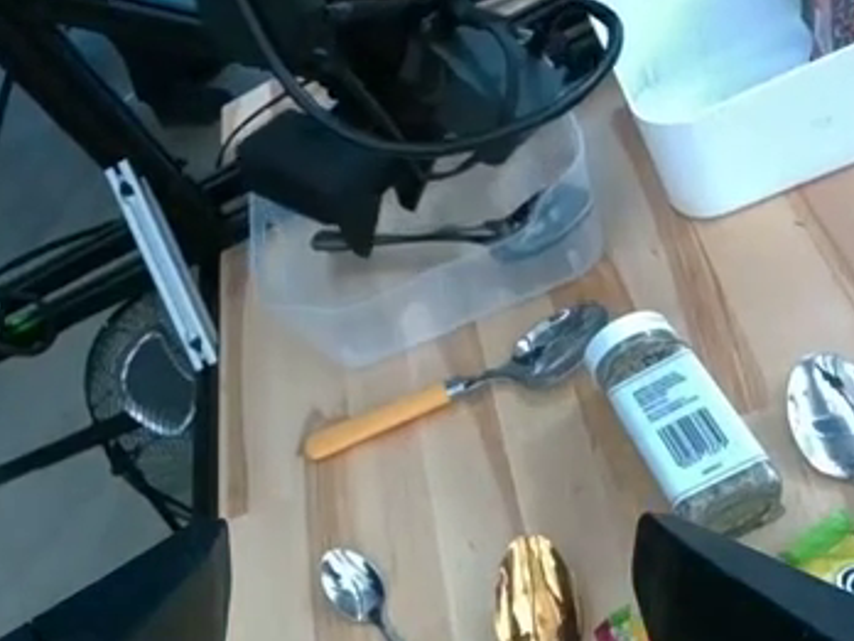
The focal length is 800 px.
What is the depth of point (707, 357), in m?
0.398
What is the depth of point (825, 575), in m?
0.299
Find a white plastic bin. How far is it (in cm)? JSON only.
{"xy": [739, 143], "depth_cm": 38.9}
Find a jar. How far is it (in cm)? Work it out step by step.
Location: (703, 453)
Endpoints: (618, 320), (748, 528)
Span in pixels = √((748 - 618)² + (528 - 320)²) = 245 px
Actual span ≈ 11.0 cm
Depth = focal length · actual span / span in pixels = 800 · 11.0 / 245 = 35.9 cm
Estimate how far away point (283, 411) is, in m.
0.517
